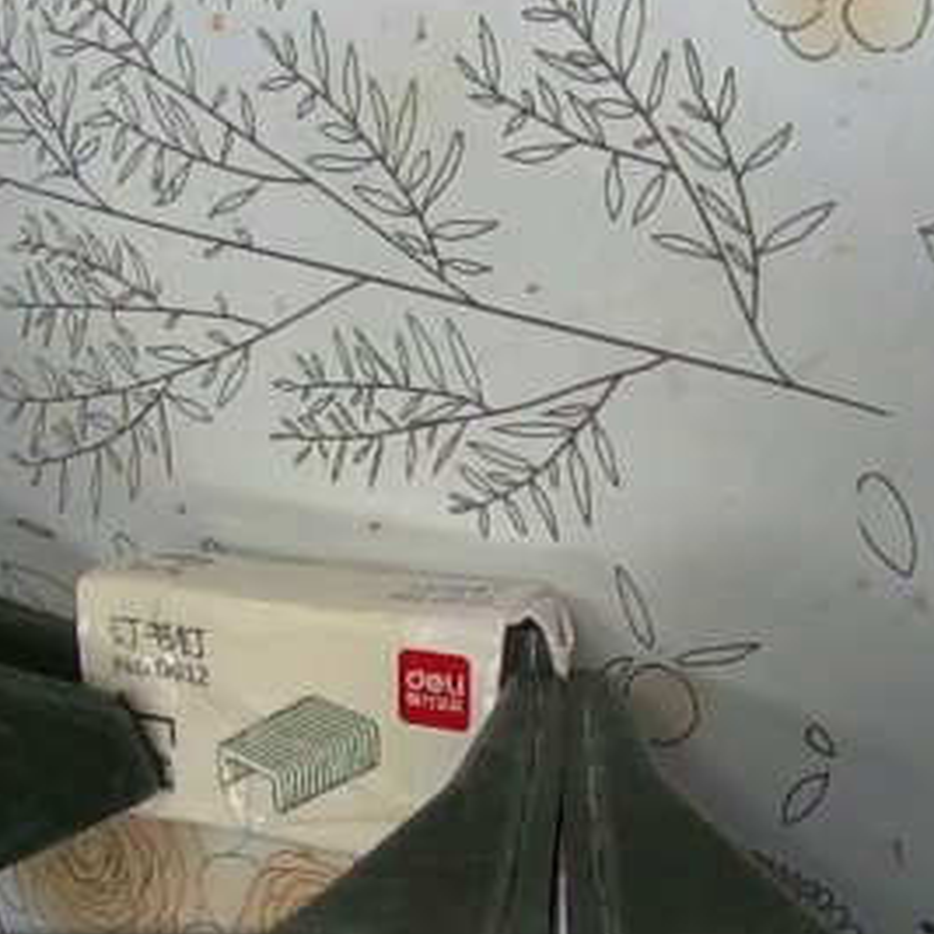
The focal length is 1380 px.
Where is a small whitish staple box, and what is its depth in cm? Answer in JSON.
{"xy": [309, 697], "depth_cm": 15.6}
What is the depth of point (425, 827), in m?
0.099
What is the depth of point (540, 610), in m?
0.150
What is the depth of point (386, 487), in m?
0.166
